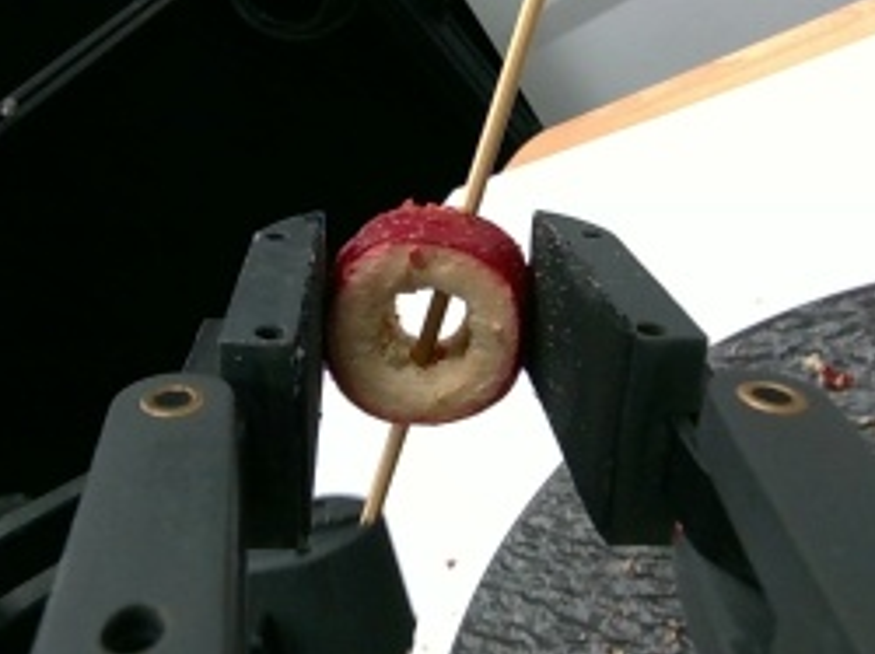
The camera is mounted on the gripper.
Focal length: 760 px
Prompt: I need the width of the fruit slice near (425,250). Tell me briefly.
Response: About 25 mm across.

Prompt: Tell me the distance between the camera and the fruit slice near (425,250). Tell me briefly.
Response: Around 98 mm.

